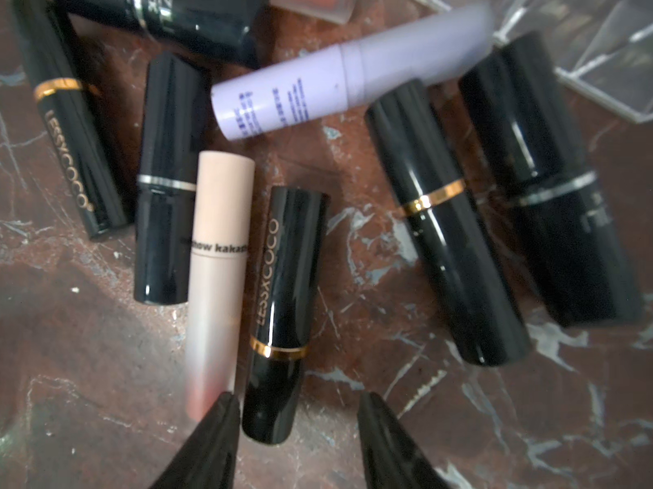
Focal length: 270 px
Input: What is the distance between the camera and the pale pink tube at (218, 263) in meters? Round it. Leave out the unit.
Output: 0.09
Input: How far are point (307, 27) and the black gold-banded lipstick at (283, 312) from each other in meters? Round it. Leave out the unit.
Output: 0.09
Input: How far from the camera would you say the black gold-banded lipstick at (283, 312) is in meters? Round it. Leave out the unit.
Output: 0.09
